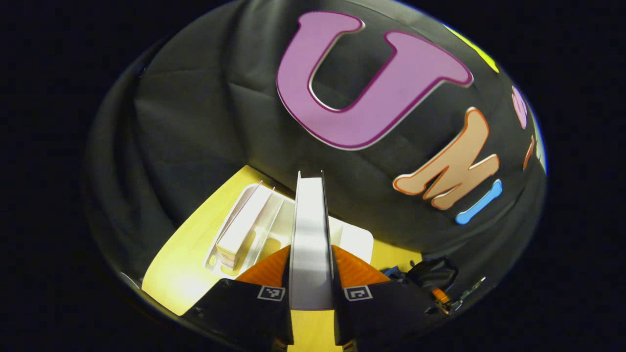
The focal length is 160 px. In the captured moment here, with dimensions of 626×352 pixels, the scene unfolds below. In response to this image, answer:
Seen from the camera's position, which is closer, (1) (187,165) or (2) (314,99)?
(2) (314,99)

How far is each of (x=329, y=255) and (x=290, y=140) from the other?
0.33 metres

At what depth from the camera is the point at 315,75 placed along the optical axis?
24.4 centimetres

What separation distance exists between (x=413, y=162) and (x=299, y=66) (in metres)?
0.35

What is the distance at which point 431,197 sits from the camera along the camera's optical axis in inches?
14.89

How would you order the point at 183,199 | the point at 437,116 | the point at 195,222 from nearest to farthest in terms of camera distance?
the point at 437,116
the point at 195,222
the point at 183,199

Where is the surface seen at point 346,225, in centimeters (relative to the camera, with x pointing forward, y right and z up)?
(38.2, 8.7, -13.2)

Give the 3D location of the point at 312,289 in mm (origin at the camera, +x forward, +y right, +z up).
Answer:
(77, 0, -79)

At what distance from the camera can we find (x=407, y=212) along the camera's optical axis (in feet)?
1.48

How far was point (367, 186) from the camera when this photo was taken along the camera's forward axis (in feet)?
1.34

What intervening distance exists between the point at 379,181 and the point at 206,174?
583 millimetres

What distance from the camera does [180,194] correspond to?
1.639 feet

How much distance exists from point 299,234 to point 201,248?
373 millimetres

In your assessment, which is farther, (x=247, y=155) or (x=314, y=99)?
(x=247, y=155)

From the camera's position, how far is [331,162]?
0.39 m

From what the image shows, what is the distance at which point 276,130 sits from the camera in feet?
1.19

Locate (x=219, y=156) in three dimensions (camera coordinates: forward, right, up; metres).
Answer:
(0.447, -0.309, 0.087)

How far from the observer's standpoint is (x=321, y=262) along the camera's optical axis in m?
0.10

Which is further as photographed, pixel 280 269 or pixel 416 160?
pixel 416 160

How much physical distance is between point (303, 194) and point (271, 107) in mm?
279

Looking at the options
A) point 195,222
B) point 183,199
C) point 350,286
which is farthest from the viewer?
point 183,199

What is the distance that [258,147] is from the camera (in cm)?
41.7

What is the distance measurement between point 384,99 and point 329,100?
0.11m
